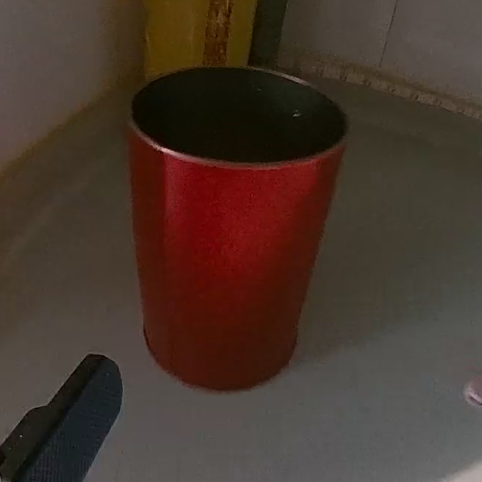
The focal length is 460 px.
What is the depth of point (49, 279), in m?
0.259
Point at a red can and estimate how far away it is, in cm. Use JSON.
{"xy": [233, 231], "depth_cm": 16.6}
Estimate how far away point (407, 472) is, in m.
0.207
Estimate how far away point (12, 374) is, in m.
0.203
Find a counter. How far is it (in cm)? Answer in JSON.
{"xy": [384, 460], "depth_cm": 21.2}
